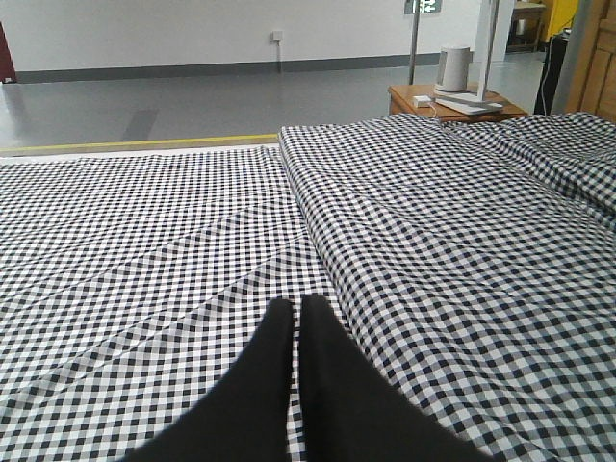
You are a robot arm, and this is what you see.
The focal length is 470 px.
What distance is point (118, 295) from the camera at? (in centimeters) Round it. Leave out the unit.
85
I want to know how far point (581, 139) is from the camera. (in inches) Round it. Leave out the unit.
53
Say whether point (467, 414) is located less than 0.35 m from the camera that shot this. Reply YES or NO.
NO.
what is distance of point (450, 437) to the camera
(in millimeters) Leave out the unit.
63
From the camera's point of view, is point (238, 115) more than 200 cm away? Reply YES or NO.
YES.
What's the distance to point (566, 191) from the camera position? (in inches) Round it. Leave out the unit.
42
